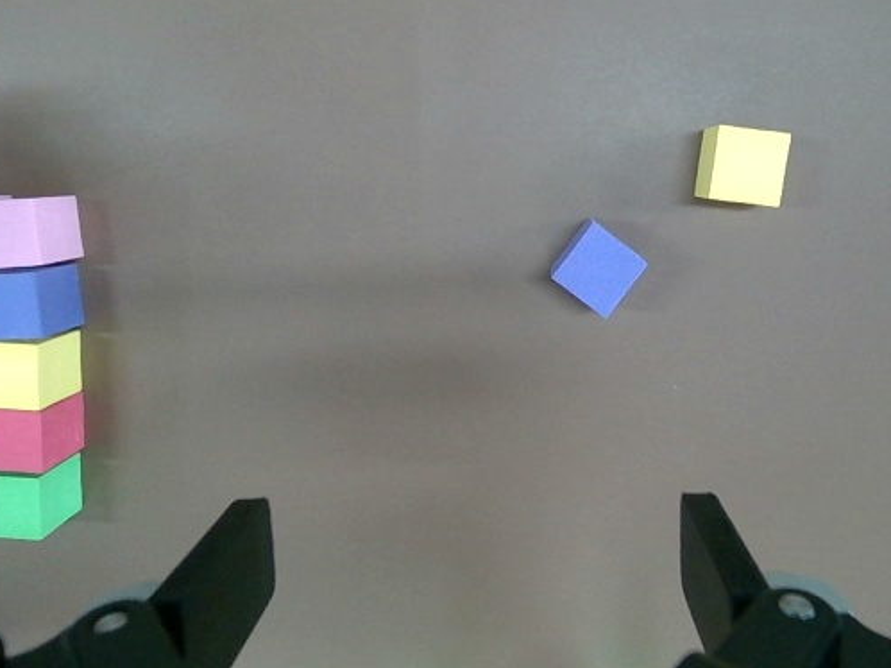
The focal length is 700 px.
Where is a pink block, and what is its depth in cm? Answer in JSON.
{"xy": [15, 233], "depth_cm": 60.1}
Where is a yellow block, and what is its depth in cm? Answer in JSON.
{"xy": [743, 162], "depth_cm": 57.5}
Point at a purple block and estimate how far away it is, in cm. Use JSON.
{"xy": [596, 269], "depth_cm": 59.1}
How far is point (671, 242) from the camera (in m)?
0.646
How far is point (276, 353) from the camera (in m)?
0.674
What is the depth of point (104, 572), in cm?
71.0
